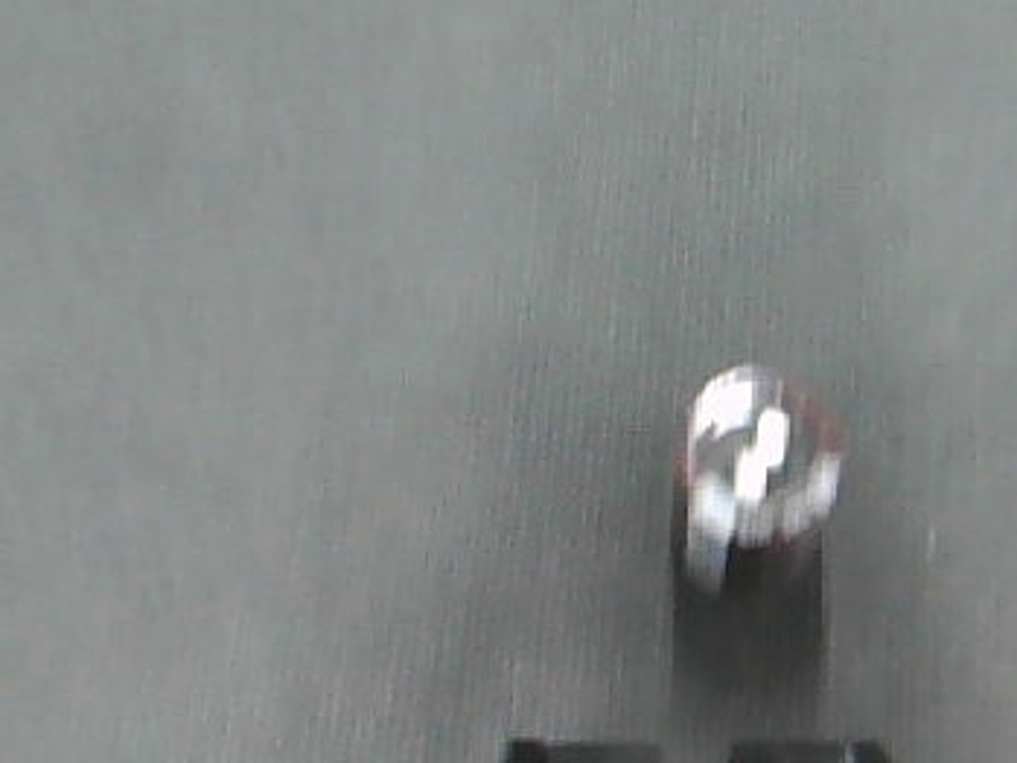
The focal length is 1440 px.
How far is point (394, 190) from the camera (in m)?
0.319
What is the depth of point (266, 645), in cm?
28.5
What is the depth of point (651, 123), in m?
0.329
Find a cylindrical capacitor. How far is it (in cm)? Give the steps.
Pixel: (764, 449)
Opposite edges: (680, 471), (835, 496)
Apparent size = √((835 - 680)² + (496 - 471)²) = 157 px
Physical size ≈ 2.9 cm
Depth = focal length · physical size / apparent size = 1440 · 2.9 / 157 = 26.6 cm
